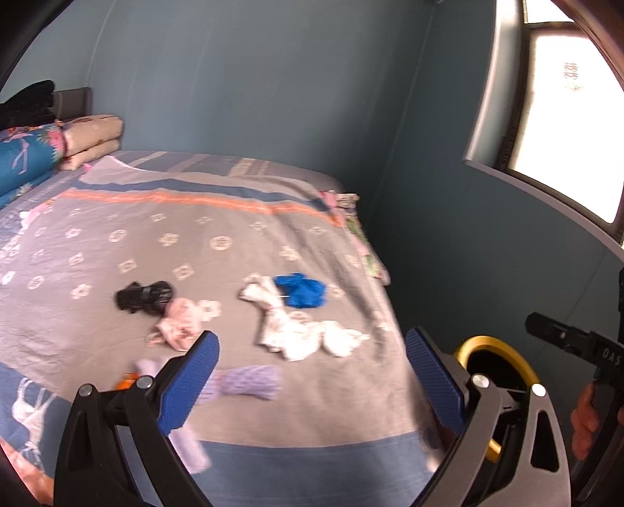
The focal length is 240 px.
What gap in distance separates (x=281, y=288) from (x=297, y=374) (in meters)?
0.187

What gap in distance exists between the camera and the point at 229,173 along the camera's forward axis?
1.114 metres

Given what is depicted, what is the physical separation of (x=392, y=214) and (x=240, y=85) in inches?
52.51

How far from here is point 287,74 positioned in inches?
47.10

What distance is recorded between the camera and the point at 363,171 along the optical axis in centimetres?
159.5

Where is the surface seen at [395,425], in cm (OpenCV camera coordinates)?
(11.7, 22.6, 26.9)

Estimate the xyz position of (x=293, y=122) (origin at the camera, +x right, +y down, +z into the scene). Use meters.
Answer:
(-0.122, -0.954, 1.395)

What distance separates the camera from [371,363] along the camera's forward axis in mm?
361

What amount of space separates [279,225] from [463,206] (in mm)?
693

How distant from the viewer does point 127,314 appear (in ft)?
1.029

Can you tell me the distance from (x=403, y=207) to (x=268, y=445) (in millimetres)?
1313

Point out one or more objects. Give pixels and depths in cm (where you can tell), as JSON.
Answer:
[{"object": "pink-white wad", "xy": [181, 326], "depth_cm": 31.8}, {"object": "blue-grey wall", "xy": [254, 85], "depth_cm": 123.0}, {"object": "grey patterned bedspread", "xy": [116, 249], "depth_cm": 41.7}, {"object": "yellow-rimmed black bin", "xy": [495, 370], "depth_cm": 36.5}, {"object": "window", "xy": [565, 116]}]

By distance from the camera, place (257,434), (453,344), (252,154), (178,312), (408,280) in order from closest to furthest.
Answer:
(257,434) → (178,312) → (453,344) → (408,280) → (252,154)

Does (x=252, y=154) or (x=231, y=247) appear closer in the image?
(x=231, y=247)

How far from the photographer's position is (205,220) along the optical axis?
0.584 metres

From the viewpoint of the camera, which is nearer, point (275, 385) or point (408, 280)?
point (275, 385)

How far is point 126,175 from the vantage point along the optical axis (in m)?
0.692

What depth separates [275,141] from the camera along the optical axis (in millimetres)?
1466
